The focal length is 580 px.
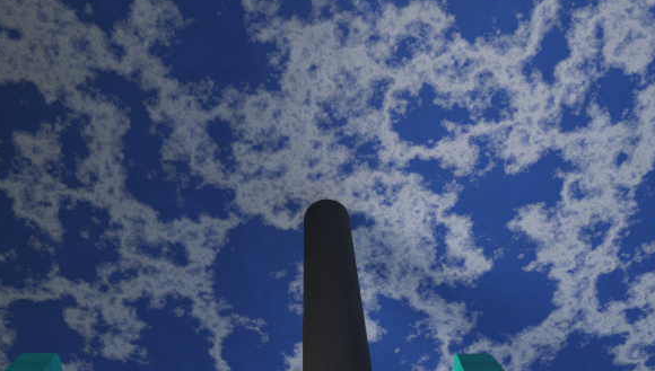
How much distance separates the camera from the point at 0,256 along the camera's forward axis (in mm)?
1164

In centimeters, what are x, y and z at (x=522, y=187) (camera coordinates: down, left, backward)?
(0.5, -37.2, -114.1)

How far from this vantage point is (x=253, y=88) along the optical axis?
3.433 ft

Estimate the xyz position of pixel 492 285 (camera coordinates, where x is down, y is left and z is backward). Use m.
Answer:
(0.209, -0.342, -1.227)

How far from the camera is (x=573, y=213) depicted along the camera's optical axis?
116.7cm

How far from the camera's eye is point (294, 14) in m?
1.00

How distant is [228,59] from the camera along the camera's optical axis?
3.361ft

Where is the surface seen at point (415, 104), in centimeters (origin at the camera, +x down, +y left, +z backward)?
(-14.7, -15.7, -106.9)

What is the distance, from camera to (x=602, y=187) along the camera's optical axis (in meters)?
1.15

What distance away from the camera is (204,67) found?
3.373ft

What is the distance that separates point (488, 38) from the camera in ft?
3.37

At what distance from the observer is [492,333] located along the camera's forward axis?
4.184 feet
